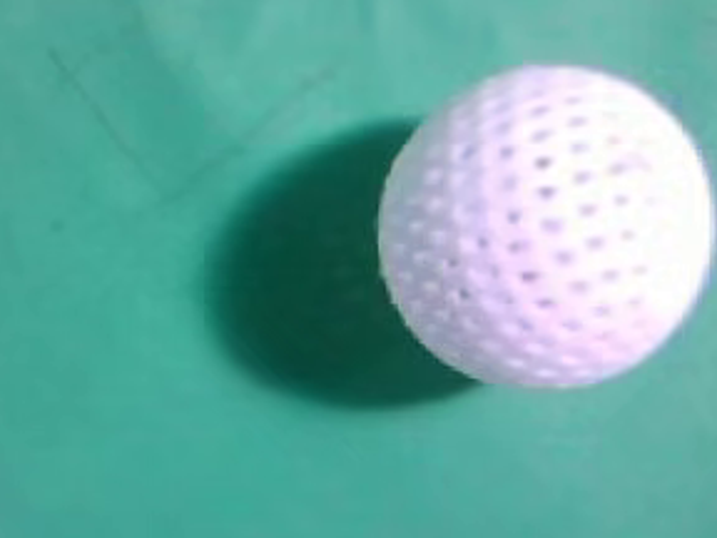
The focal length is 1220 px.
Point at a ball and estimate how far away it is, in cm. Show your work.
Pixel: (548, 212)
Opposite edges: (379, 227), (715, 227)
Apparent size = 715 - 379 = 336 px
Physical size: about 3.8 cm
Distance = focal length * physical size / apparent size = 1220 * 3.8 / 336 = 13.8 cm
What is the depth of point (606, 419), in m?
0.179
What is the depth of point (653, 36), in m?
0.173
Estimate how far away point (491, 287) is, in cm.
13.9
